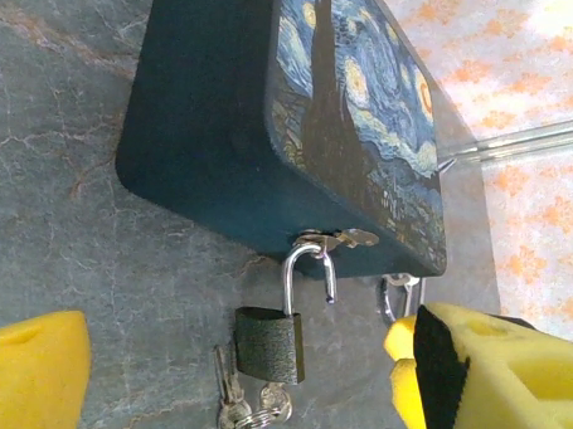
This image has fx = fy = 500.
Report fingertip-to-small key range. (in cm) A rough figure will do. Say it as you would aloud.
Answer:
Sixteen centimetres
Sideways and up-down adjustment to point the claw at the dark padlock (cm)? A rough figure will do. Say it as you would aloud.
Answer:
One centimetre to the right; nine centimetres down
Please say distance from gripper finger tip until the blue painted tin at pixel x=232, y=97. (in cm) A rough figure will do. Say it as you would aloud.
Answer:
Nine centimetres
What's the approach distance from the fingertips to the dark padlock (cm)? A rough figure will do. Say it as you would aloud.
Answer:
Eight centimetres
